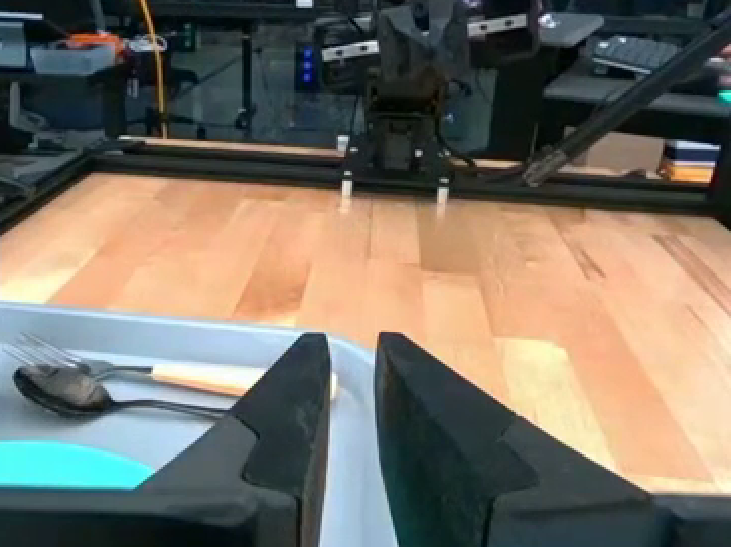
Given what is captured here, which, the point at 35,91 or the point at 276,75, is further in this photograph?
the point at 276,75

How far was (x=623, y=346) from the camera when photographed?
19.61 inches

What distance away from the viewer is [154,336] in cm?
42.2

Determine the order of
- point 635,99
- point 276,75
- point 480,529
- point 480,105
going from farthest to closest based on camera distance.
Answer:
point 276,75 → point 480,105 → point 635,99 → point 480,529

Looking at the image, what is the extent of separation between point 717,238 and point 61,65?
1.860 m

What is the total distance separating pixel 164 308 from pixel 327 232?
8.54 inches

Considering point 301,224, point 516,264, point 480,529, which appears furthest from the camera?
point 301,224

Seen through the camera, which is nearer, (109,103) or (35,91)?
(109,103)

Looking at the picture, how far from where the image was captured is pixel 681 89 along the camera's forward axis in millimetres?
1115

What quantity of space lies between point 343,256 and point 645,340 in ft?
0.845

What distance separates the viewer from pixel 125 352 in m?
0.421

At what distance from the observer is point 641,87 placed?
2.570ft

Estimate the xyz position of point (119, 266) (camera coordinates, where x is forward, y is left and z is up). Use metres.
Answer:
(0.556, 0.218, 0.006)

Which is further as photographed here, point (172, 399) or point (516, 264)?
point (516, 264)

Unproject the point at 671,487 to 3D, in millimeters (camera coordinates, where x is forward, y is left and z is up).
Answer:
(364, -158, -112)

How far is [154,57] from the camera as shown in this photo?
95.31 inches

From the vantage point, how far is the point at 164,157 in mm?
823

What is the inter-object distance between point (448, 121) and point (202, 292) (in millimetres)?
808

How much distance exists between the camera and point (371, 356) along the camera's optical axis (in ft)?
1.343

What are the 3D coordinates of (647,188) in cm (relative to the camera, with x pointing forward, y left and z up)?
(80.1, -32.6, 10.1)

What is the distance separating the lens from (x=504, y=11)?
0.571m

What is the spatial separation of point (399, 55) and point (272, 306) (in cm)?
24.0

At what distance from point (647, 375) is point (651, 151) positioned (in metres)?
0.777
